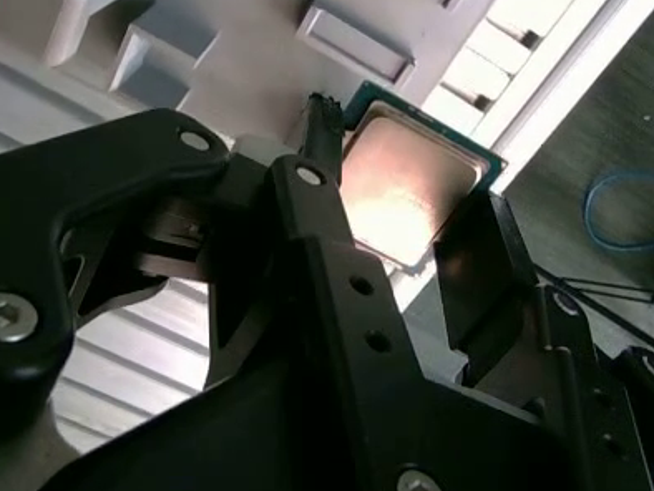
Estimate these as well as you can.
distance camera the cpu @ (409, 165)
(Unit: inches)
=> The camera is 5.8 inches from the cpu @ (409, 165).
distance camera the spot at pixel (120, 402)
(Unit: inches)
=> The camera is 19.1 inches from the spot at pixel (120, 402).
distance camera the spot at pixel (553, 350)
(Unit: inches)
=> The camera is 4.1 inches from the spot at pixel (553, 350).
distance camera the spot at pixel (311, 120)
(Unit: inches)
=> The camera is 5.6 inches from the spot at pixel (311, 120).
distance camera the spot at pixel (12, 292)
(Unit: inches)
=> The camera is 2.8 inches from the spot at pixel (12, 292).
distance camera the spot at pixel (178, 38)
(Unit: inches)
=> The camera is 11.9 inches from the spot at pixel (178, 38).
